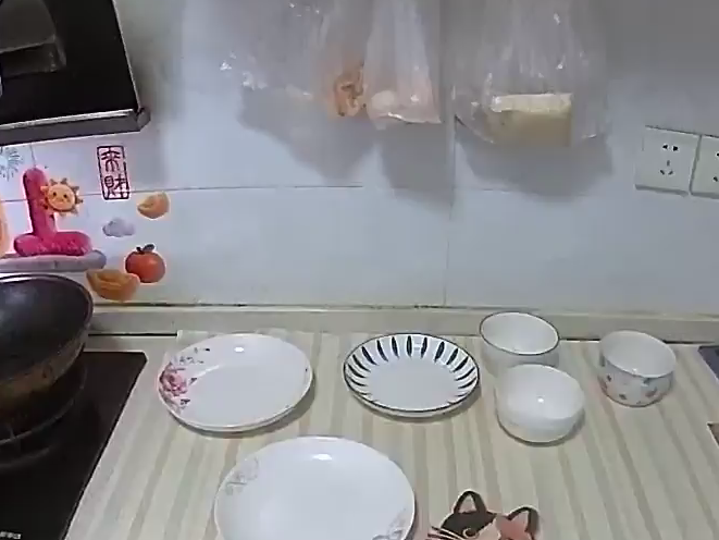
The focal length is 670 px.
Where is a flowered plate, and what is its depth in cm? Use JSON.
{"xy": [236, 379], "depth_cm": 91.0}
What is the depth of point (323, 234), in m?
0.92
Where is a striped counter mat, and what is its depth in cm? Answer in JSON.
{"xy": [653, 495], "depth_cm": 70.3}
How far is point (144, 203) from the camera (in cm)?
90.5
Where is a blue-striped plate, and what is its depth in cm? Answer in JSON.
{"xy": [412, 371], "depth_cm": 91.8}
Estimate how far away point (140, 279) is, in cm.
97.9
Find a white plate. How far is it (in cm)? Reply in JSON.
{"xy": [313, 510], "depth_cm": 71.0}
